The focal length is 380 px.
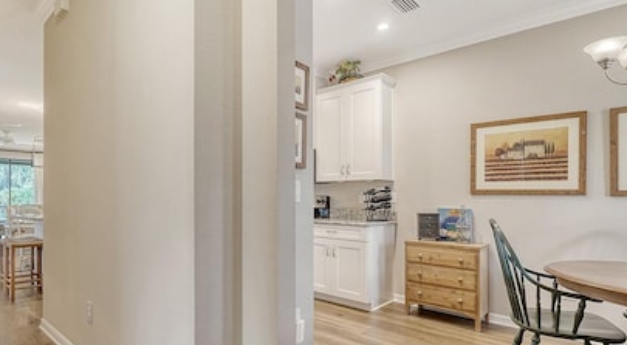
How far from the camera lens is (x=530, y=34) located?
356 centimetres

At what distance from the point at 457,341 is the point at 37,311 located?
3.74 meters

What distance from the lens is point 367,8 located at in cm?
323

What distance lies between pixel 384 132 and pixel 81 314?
322 centimetres

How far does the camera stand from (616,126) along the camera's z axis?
319 cm

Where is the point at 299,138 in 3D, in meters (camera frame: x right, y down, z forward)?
(-0.10, -0.19, 2.18)

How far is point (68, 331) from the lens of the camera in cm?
236

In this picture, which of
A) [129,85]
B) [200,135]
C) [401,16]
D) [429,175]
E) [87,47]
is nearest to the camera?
[200,135]

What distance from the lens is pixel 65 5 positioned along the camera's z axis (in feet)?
8.38

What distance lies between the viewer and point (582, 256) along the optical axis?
10.7 ft

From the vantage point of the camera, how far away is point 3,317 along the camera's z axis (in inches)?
118

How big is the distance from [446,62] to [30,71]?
4795 millimetres

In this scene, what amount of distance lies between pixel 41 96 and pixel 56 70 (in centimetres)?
329

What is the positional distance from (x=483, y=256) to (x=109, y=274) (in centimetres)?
307

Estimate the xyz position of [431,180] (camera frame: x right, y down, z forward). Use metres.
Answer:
(1.16, 0.09, 4.02)

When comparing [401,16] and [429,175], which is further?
[429,175]

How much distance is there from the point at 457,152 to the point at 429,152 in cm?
26

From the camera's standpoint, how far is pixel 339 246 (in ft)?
12.8

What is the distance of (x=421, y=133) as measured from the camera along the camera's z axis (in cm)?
409

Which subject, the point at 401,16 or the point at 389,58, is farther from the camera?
the point at 389,58

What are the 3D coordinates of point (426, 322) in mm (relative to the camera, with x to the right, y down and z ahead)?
(984, 1356, 3476)

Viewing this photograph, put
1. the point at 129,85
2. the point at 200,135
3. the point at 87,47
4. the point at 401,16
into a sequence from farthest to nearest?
the point at 401,16
the point at 87,47
the point at 129,85
the point at 200,135

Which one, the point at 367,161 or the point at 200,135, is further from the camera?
the point at 367,161
